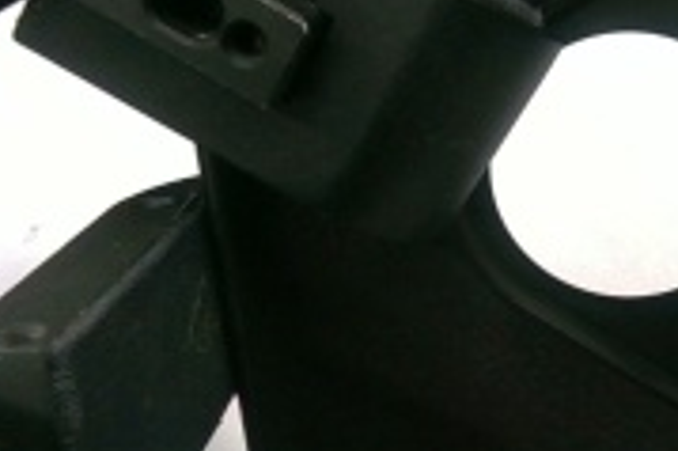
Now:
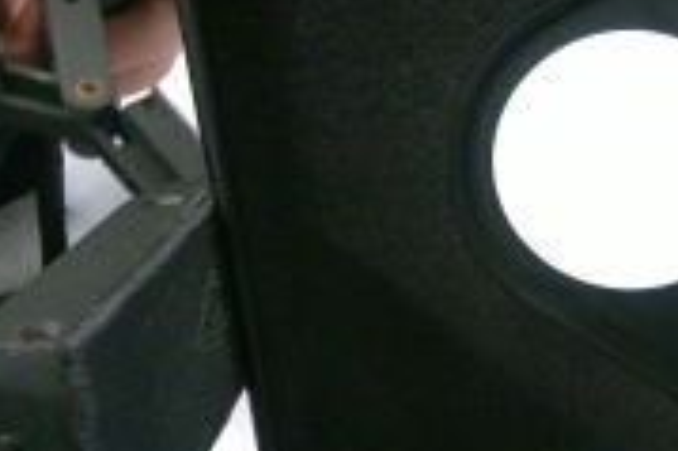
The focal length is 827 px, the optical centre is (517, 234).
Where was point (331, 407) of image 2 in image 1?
moved
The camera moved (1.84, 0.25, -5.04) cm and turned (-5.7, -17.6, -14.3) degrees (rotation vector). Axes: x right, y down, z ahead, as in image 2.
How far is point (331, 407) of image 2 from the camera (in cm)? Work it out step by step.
Same point in image 1: it moved, so can't triangulate
Depth ~ 9.3 cm
